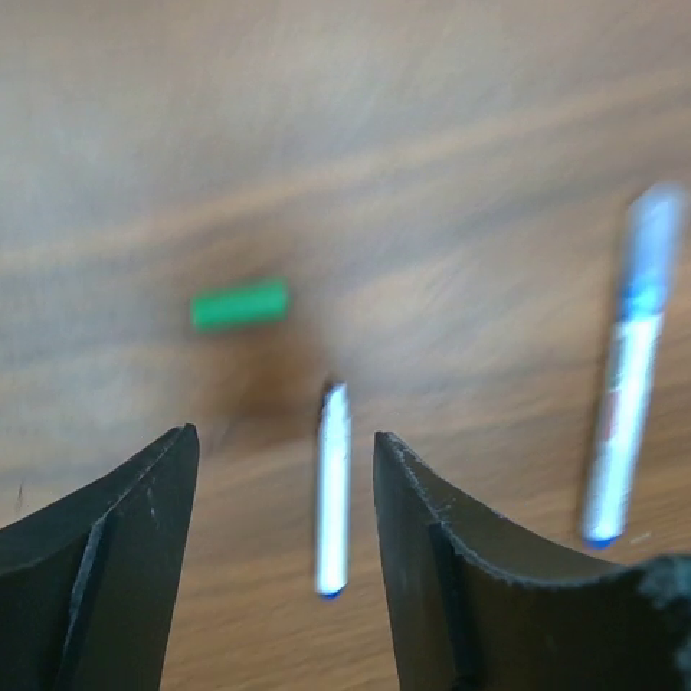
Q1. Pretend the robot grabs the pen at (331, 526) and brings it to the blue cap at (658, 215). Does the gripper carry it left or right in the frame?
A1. Right.

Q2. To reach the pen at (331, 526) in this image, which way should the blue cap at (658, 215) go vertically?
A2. Down.

